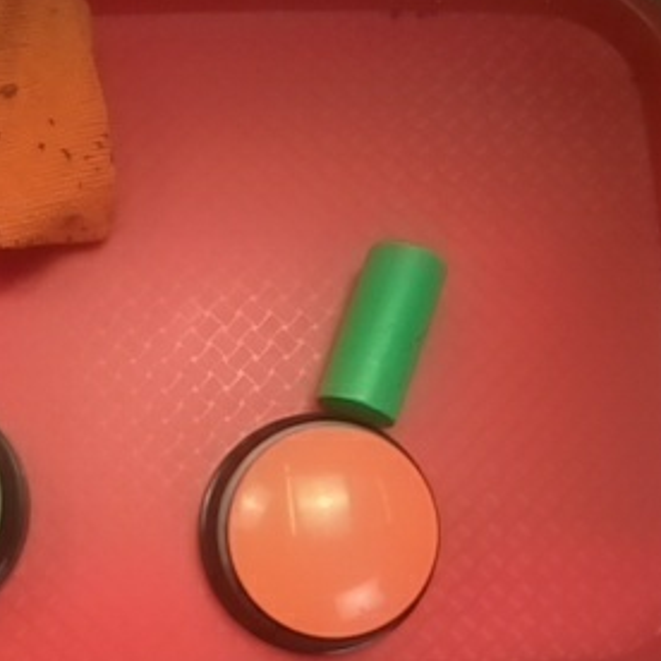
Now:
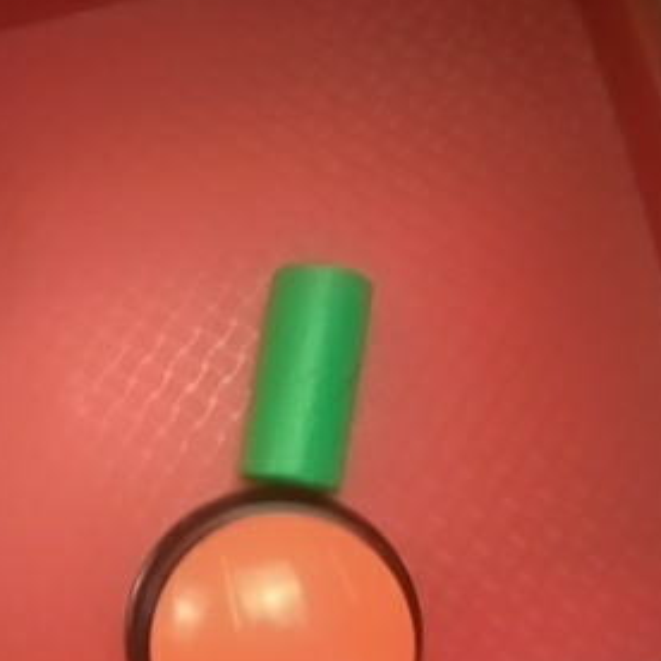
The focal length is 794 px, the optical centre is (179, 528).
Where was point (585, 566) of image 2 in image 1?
[571, 528]
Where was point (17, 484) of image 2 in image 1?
[129, 378]
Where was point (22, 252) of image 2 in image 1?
[166, 193]
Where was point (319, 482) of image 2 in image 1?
[382, 412]
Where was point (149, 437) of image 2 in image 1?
[244, 360]
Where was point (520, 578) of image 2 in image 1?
[519, 528]
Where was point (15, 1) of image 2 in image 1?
out of view
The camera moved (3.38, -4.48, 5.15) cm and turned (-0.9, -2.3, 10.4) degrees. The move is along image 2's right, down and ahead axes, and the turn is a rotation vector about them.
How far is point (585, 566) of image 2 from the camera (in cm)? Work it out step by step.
Match in image 1: (571, 528)
Lens distortion: too large to triangulate
Estimated depth: about 24.3 cm
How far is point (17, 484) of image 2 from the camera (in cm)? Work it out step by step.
Match in image 1: (129, 378)
Lens distortion: small
Corrected for the turn = (129, 378) rotated by (0.9, 2.3, -10.4) degrees = (133, 374)
Shift in x = 133 - 17 = 116 px
Pixels from centre = 133 - 179 = -46 px
Depth = (focal length * move right - pixels from centre * move ahead) / shift = (794 * 3.38 - (-46) * 5.15) / 116 = (2683.72 - (-236.9)) / 116 = 2920.62 / 116 = 25.2 cm
